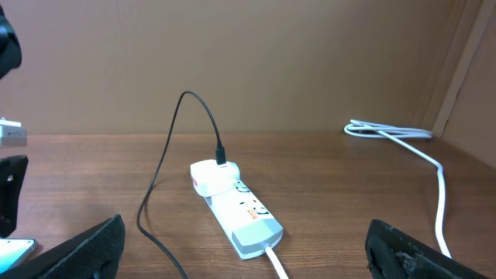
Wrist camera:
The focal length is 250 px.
Operator: If the photo were flipped horizontally, which side would the phone be on, right or left?
Robot: right
Operator: If x were measured rightward from the left edge, which of the phone and the image centre would have the higher x, the object or the centre?
Robot: the centre
